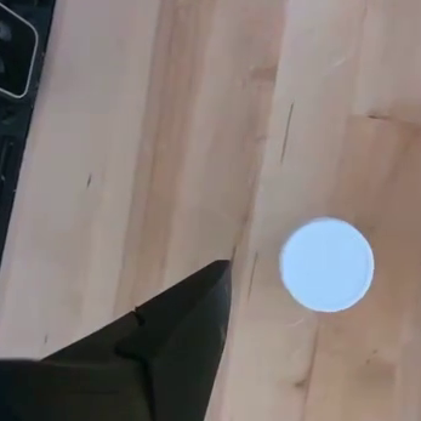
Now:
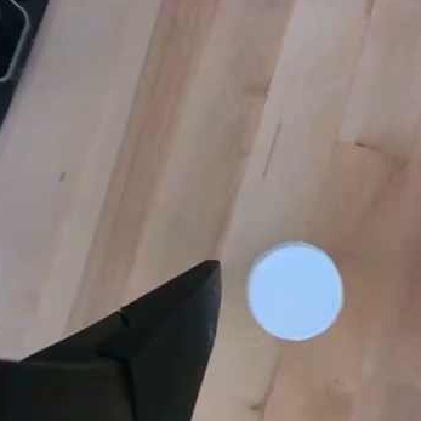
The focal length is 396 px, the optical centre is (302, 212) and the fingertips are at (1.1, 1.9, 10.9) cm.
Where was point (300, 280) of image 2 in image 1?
[331, 252]
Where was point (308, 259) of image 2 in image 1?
[336, 232]
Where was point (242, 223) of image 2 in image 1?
[265, 207]
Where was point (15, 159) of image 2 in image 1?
[42, 171]
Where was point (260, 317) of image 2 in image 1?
[294, 293]
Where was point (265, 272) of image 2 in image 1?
[295, 249]
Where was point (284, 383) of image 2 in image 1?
[325, 358]
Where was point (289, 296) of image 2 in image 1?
[321, 269]
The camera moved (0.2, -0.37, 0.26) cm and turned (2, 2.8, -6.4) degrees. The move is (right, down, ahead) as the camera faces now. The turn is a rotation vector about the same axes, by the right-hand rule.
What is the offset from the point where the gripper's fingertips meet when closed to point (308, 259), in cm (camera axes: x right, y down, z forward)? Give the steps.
Same point in image 1: (336, 232)
Lens distortion: small, but the shift is too small to rely on once the turn is undone
Depth ≈ 14.9 cm
Right of the camera = (x − centre x) × depth / focal length = (308 − 302) × 14.9 / 396 = 0.2 cm
Down from the camera = (y − centre y) × depth / focal length = (259 − 212) × 14.9 / 396 = 1.8 cm
From the fingertips = (right, down, depth) − fingertips = (0.2, 1.8, 14.9) − (1.1, 1.9, 10.9) = (-0.9, -0.1, 4.0) cm
Is that point where the fingertips would close? no
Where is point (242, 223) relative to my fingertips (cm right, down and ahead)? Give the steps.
Same point in image 1: (265, 207)
Lens distortion: small
Without the rotation = (265, 207) rotated by (-2, -2.8, 6.4) degrees = (245, 216)
Disparity in y = 216 − 223 = -7 px, too small to triangulate
Depth ≈ 22.0 cm
Right of the camera = (x − centre x) × depth / focal length = (242 − 302) × 22.0 / 396 = -3.3 cm
Down from the camera = (y − centre y) × depth / focal length = (223 − 212) × 22.0 / 396 = 0.6 cm
From the fingertips = (right, down, depth) − fingertips = (-3.3, 0.6, 22.0) − (1.1, 1.9, 10.9) = (-4.4, -1.3, 11.1) cm
Is that point where the fingertips would close? no
